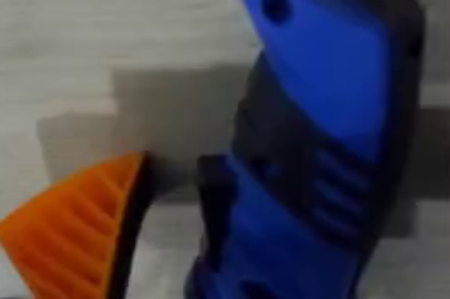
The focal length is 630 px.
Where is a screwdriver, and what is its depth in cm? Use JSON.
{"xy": [301, 171], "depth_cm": 17.8}
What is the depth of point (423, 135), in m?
0.194
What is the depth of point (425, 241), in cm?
21.5
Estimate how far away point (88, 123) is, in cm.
18.9
